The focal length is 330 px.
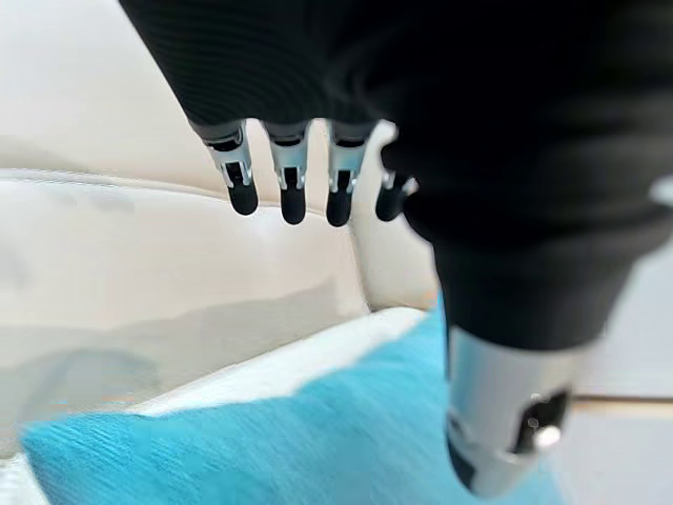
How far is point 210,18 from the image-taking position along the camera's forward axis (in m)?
0.061

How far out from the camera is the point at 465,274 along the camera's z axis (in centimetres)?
6.0

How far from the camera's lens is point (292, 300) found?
1.139 feet

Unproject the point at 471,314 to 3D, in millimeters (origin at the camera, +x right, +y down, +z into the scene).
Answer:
(24, 8, 63)

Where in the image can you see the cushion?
(306, 447)

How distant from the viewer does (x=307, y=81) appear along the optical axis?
7.5cm

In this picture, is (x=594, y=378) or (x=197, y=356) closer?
(x=197, y=356)

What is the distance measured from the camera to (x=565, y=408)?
0.226ft

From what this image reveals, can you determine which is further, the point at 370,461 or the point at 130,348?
the point at 130,348

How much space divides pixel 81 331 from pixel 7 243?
2.42 inches

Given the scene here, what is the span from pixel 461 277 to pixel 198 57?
7.2cm

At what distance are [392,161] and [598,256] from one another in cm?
3.9

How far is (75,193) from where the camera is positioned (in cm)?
20.5

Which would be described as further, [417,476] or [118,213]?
[118,213]

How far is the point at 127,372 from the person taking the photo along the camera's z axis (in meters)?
0.216

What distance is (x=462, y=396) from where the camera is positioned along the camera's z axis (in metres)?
0.074

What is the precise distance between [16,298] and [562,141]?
25.2 centimetres

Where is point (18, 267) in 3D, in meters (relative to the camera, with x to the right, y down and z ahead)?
(-0.180, -0.002, 0.182)
